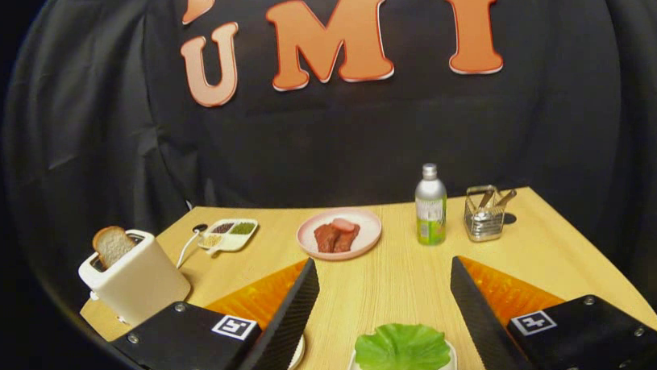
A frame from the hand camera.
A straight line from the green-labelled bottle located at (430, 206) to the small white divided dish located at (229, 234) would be 534 mm long.
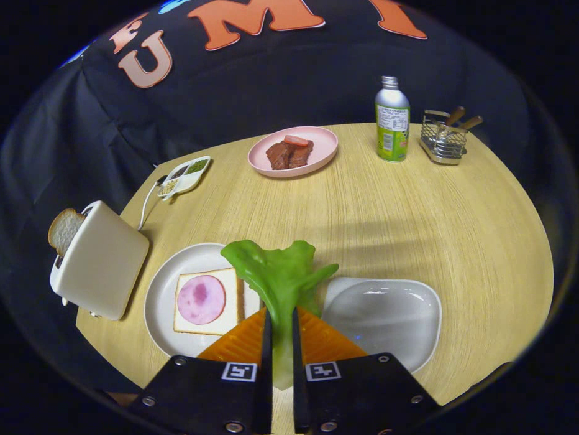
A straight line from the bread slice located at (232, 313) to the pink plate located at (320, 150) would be 406 mm long.
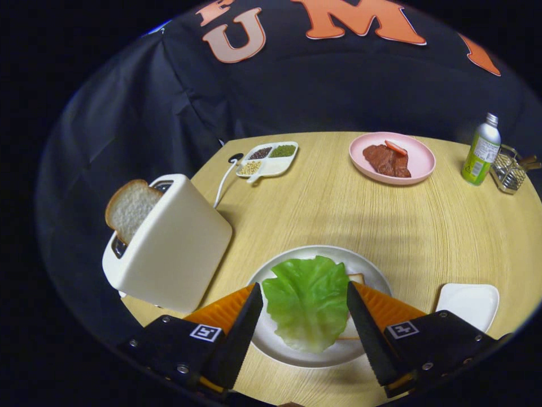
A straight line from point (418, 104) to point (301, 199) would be 512 mm long.
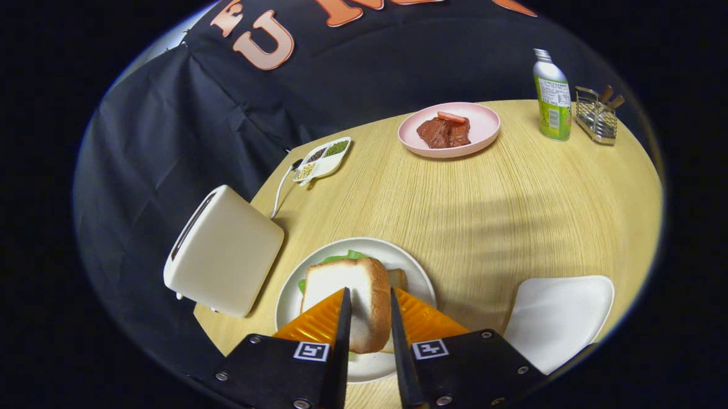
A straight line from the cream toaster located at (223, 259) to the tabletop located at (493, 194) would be 401 mm long.
